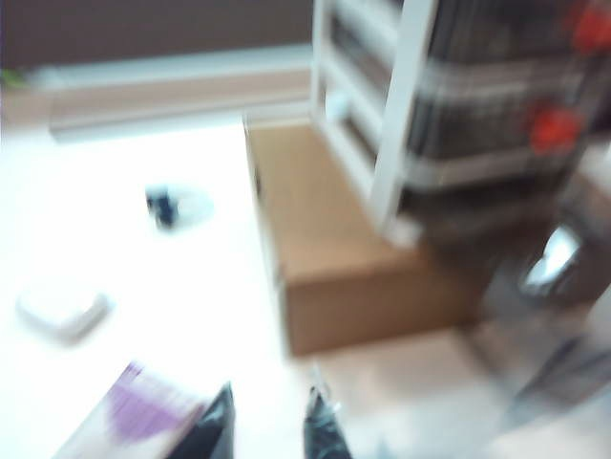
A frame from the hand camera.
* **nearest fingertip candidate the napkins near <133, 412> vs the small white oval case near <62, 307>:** the napkins
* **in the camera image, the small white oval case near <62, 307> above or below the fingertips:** above
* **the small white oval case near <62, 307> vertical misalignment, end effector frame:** down 0.110 m
